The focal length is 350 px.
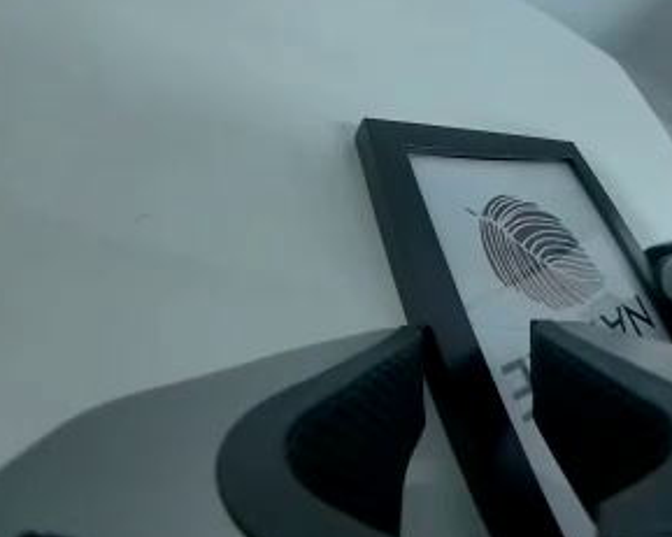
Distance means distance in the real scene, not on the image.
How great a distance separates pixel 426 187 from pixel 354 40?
113mm

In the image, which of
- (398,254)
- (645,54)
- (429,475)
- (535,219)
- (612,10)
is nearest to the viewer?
(429,475)

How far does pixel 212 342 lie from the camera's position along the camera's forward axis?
0.109 metres

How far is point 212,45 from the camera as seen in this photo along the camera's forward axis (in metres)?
0.151

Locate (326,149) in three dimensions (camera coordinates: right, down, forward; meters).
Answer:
(-0.006, -0.048, 0.145)

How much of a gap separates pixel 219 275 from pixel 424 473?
0.272 feet

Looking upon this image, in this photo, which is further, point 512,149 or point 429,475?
point 512,149

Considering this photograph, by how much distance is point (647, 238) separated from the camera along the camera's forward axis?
184 mm

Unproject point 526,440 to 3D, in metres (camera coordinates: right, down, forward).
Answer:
(0.056, 0.061, 0.106)

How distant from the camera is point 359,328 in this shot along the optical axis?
12.0cm

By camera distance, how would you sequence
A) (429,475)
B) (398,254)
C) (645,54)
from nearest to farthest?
(429,475), (398,254), (645,54)

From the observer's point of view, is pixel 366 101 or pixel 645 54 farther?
pixel 645 54

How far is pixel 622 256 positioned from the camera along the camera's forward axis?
0.513 feet

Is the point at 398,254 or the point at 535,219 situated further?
the point at 535,219

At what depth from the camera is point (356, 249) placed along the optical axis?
5.15 inches

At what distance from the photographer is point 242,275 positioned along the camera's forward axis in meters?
0.118

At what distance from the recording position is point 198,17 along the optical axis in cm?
15.6

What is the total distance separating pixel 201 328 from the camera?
0.358ft

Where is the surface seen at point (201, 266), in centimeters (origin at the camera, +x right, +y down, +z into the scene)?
(-4.1, 0.0, 11.6)

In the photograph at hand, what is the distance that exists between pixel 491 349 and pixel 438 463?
1.62 inches

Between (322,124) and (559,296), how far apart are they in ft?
0.428

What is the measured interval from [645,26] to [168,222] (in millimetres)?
896

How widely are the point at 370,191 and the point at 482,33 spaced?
235mm
